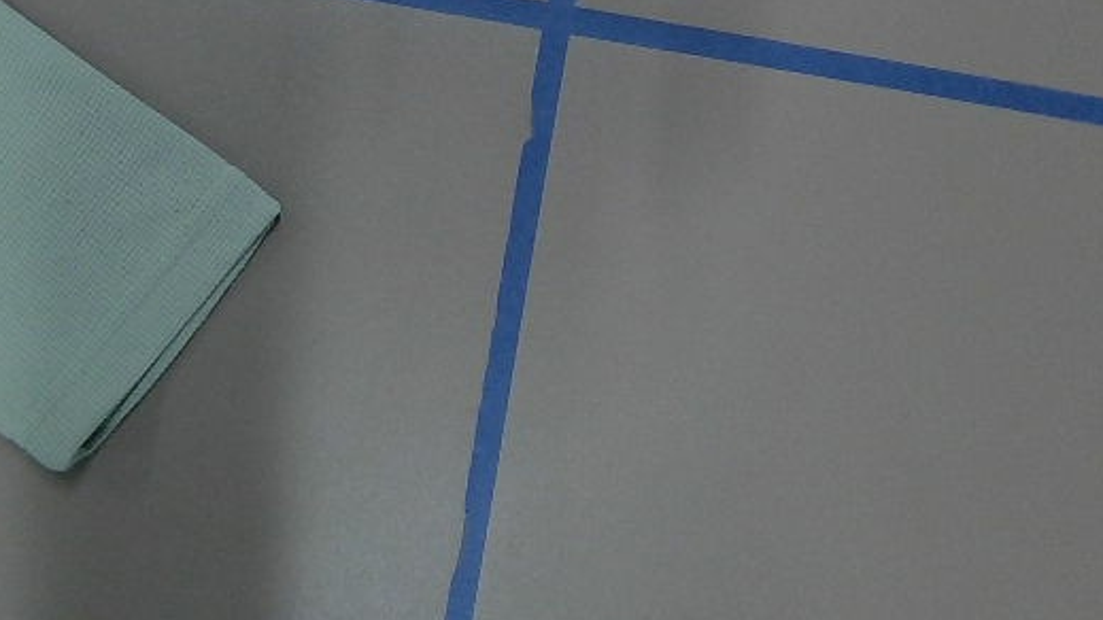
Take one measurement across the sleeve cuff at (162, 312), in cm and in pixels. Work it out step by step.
True size ≈ 12.4 cm
Opposite edges: (39, 462), (263, 192)
Apparent size = √((263 - 39)² + (462 - 192)²) = 351 px
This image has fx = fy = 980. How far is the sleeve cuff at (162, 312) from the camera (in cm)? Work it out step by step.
Depth = focal length · true size / apparent size = 980 · 12.4 / 351 = 34.6 cm
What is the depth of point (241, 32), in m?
0.346
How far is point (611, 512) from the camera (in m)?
0.363
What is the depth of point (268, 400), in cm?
35.5
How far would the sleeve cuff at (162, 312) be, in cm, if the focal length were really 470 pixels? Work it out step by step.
Depth = focal length · true size / apparent size = 470 · 12.4 / 351 = 16.6 cm
